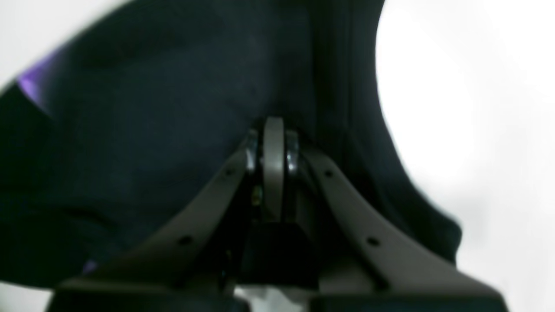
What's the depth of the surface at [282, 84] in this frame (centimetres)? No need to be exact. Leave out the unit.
14
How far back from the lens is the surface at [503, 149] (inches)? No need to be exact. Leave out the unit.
5
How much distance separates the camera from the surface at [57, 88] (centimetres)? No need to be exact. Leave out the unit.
17
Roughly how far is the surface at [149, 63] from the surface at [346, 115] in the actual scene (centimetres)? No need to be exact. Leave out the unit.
13
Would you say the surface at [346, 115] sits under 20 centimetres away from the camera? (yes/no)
Yes
